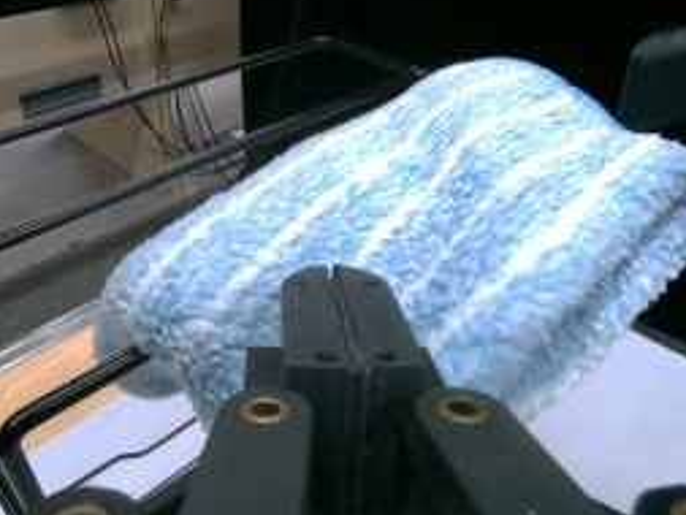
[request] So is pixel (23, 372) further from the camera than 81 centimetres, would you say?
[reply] no
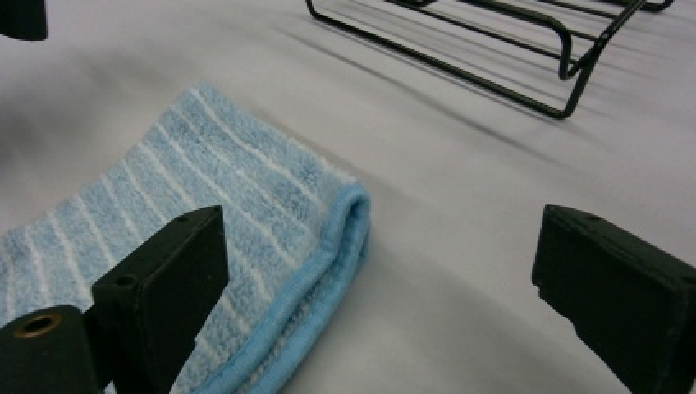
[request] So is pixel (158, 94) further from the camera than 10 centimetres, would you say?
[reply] yes
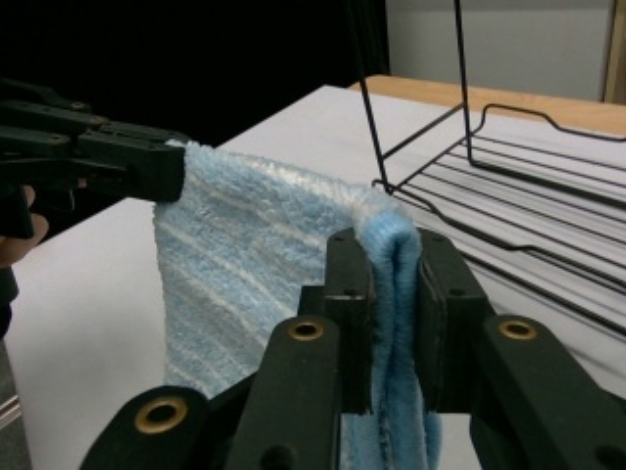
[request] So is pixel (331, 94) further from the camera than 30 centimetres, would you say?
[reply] yes
